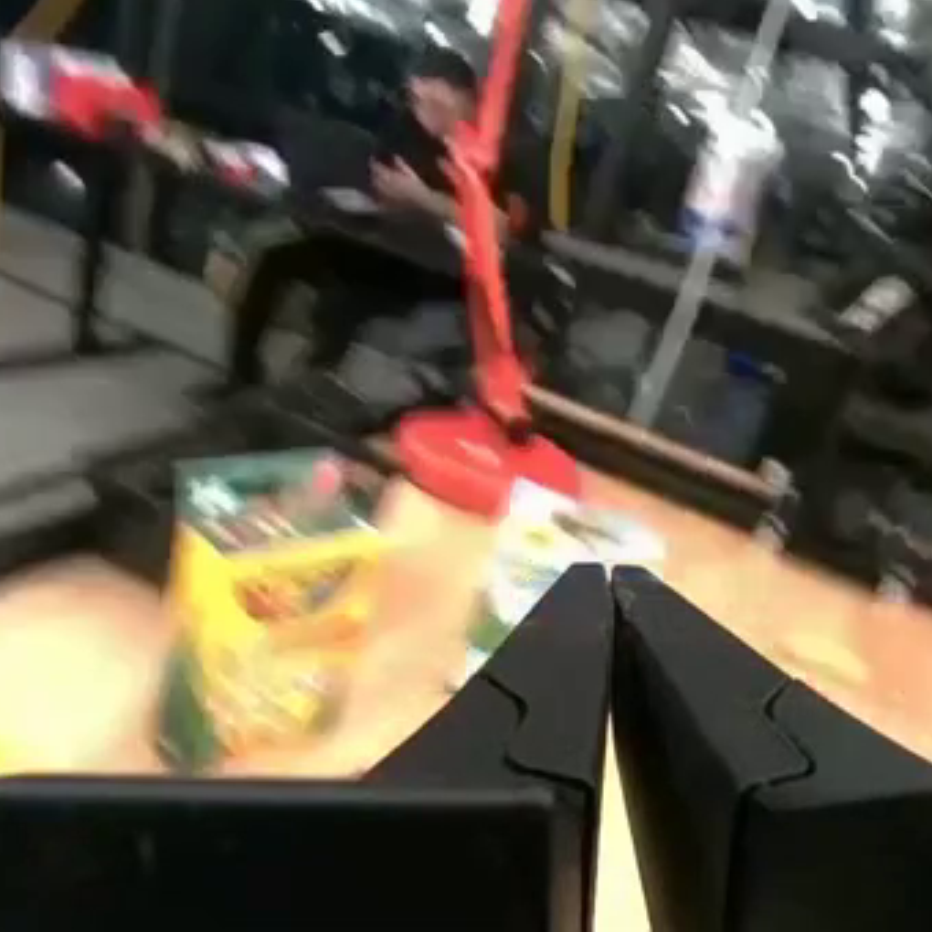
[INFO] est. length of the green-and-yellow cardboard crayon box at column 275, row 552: 11.6 centimetres
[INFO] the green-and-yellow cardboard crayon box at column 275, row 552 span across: 7.9 centimetres
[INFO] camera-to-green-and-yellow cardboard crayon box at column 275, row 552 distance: 31.4 centimetres
